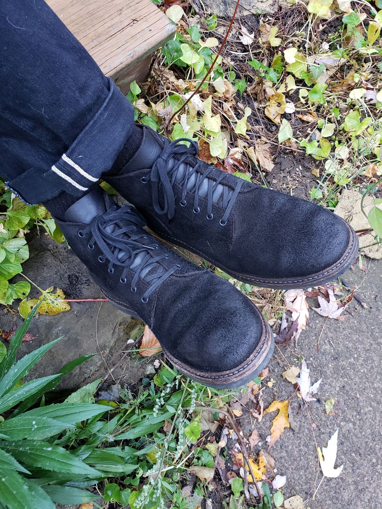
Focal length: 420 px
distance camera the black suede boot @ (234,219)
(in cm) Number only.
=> 52.3
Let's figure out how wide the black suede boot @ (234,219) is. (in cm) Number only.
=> 11.1
